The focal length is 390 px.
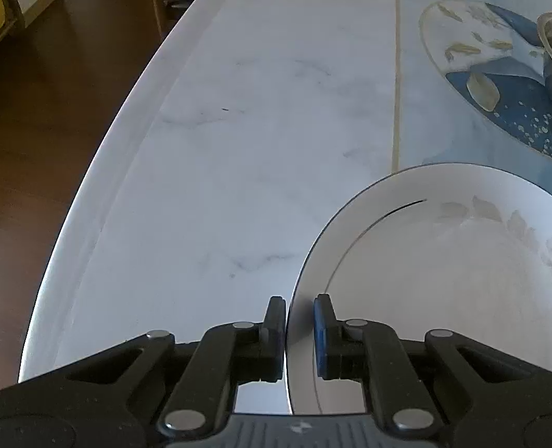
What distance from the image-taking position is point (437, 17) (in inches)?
13.09

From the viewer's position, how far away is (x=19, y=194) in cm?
109.0

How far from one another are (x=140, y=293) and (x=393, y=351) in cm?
15.0

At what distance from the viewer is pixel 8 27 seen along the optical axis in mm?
1297

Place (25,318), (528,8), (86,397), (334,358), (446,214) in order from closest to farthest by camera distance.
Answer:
(86,397) < (334,358) < (446,214) < (528,8) < (25,318)

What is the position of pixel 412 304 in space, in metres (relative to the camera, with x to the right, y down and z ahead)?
(0.066, 0.039, 0.178)

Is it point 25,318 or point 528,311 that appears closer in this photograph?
point 528,311

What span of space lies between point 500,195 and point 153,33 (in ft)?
5.33

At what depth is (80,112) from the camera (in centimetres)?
124.8

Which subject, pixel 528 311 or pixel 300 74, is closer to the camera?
pixel 528 311

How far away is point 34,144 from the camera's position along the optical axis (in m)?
1.18

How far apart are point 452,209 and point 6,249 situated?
124.0cm

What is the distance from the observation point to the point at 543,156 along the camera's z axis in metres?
0.25

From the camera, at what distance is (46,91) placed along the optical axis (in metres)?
1.30

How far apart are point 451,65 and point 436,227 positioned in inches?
7.49

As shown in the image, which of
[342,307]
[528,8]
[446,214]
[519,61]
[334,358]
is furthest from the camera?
[528,8]

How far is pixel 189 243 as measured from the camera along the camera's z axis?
0.693 feet

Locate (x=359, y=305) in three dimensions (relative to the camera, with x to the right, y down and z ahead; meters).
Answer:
(0.037, 0.037, 0.172)

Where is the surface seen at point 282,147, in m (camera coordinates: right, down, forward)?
(0.004, -0.048, 0.243)

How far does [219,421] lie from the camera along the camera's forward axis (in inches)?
2.44

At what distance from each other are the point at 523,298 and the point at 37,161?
138.5 centimetres

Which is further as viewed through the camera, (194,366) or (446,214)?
(446,214)

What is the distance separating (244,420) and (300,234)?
158 mm
